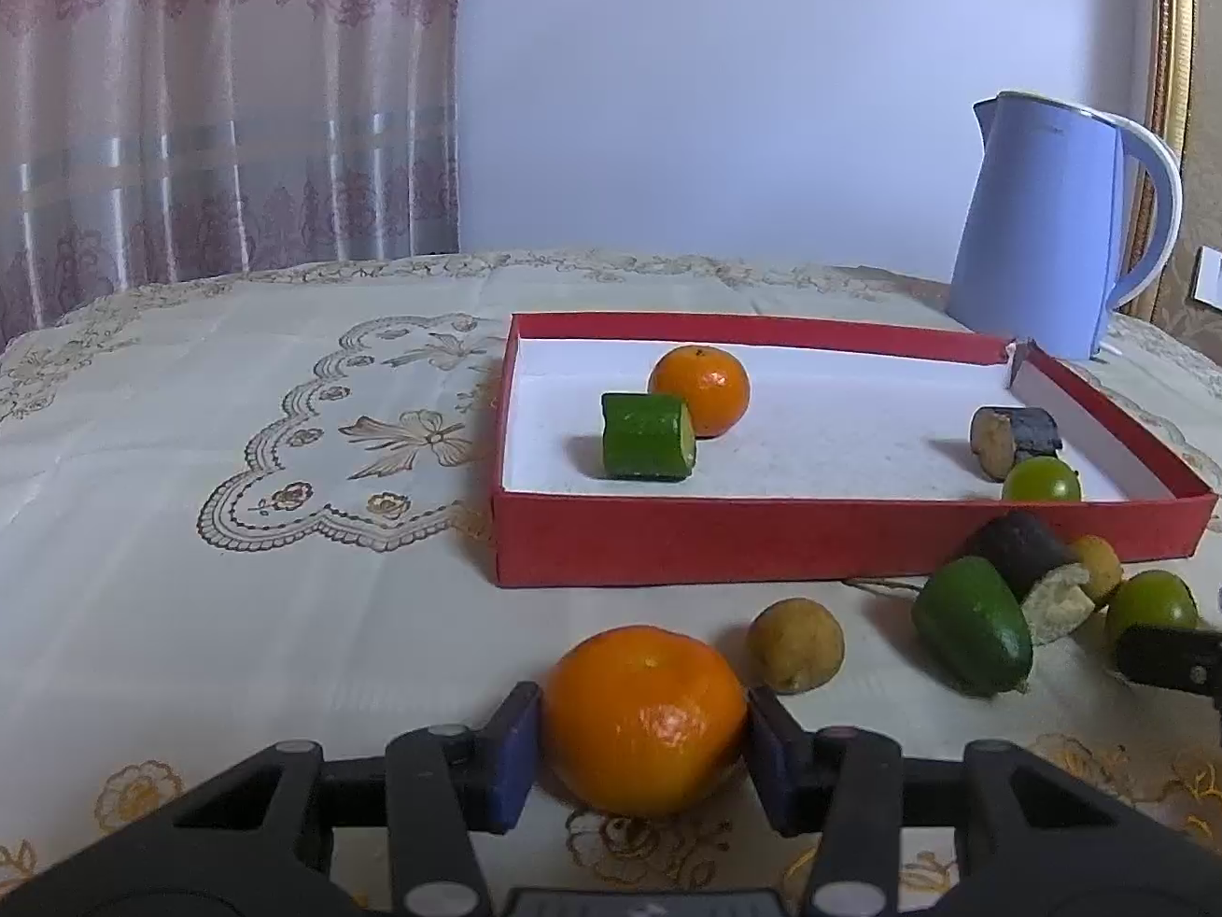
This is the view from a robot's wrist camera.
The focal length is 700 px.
Estimate, in the real 3D scene, the distance from the green tomato at <1042, 479> to the orange tangerine at <646, 716>. (in millimetres) Estimated: 202 millimeters.
In the real world, how wide is the orange tangerine at <646, 716>, in millimetres? It's about 39 millimeters across.
depth from camera for the green tomato at <1042, 479>
(in millimetres) Around 243 millimeters.
Which has more distance from the camera: the red tray at <818, 532> or the orange tangerine at <646, 716>? That's the red tray.
